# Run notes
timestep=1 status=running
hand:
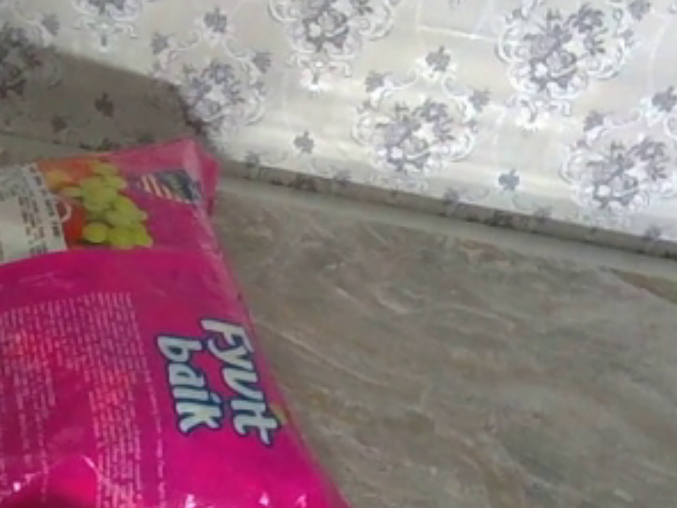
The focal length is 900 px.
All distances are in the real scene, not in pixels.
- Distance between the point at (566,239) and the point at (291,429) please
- 25.3 cm
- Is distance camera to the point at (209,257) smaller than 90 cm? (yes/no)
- yes
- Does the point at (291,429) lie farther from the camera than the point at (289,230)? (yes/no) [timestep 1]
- no
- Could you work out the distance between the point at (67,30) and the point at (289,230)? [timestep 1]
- 16.1 cm
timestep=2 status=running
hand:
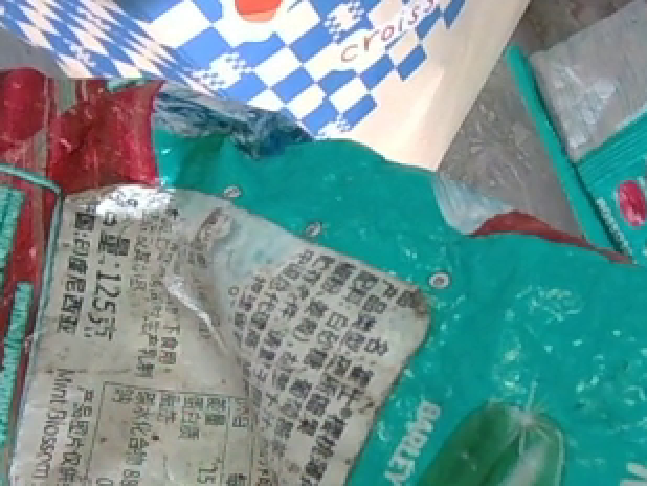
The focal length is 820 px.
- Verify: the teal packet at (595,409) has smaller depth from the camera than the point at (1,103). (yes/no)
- yes
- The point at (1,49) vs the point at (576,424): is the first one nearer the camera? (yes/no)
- no
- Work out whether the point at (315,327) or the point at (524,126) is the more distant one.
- the point at (524,126)
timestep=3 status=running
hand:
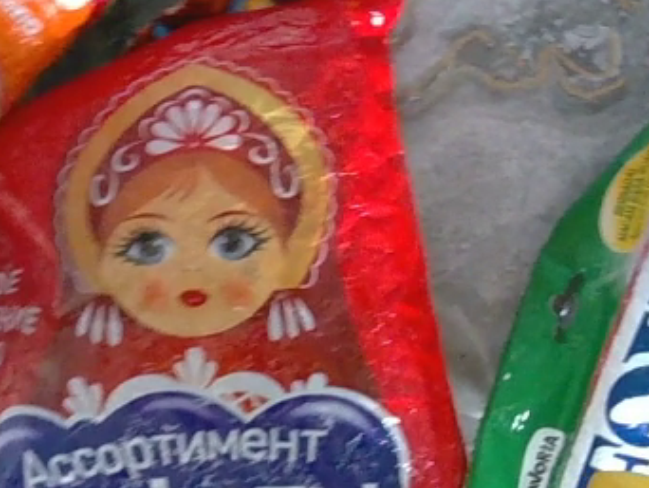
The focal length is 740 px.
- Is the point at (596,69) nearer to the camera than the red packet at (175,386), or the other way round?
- the red packet at (175,386)
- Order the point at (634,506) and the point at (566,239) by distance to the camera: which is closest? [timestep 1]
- the point at (634,506)
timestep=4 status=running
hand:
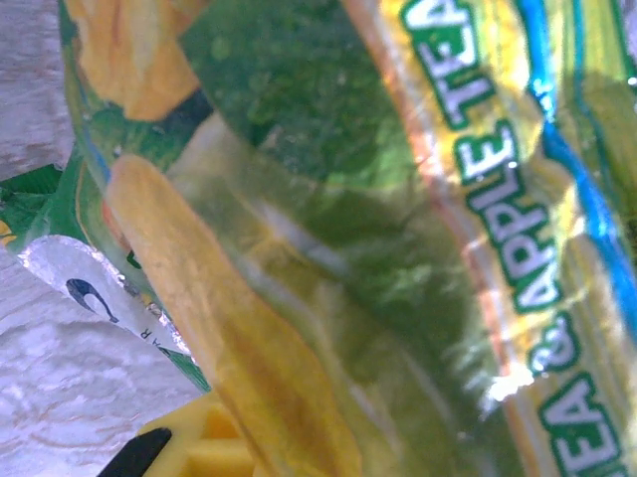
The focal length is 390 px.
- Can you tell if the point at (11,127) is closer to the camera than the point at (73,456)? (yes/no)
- yes
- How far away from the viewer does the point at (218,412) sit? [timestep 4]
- 6.8 cm
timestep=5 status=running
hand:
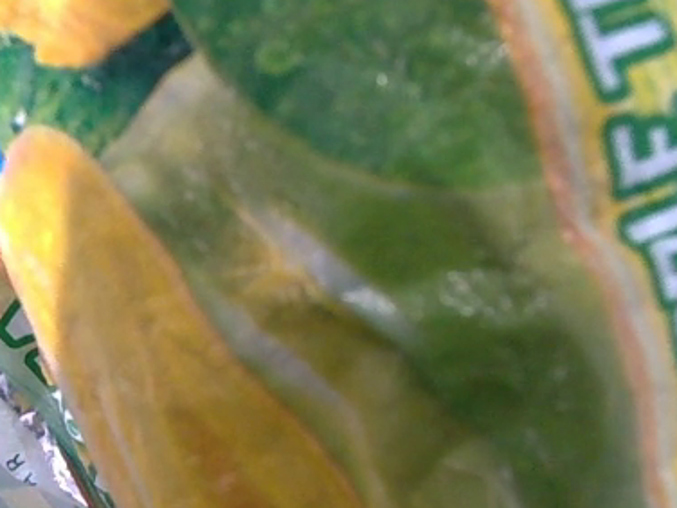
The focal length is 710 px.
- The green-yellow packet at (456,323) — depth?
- 5.3 cm
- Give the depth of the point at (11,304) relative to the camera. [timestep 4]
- 19.5 cm
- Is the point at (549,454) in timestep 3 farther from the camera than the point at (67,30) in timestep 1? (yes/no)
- no
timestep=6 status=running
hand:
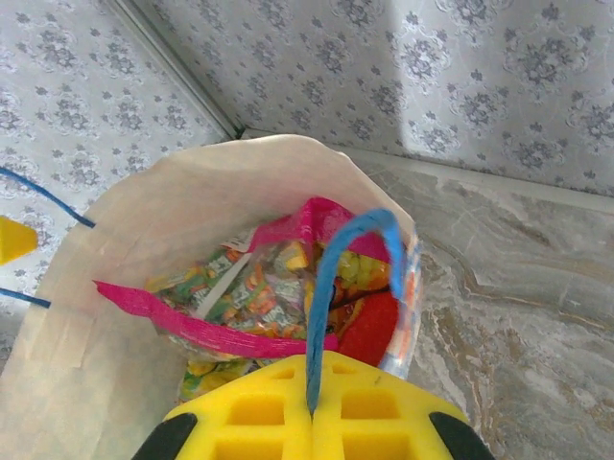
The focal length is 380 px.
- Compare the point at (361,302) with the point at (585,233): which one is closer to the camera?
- the point at (361,302)
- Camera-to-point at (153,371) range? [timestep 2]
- 9.5 cm
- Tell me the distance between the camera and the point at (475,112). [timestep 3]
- 21.7 cm
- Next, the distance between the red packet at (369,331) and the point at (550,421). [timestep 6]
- 19.7 cm
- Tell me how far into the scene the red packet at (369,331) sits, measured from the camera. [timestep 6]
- 29.7 cm
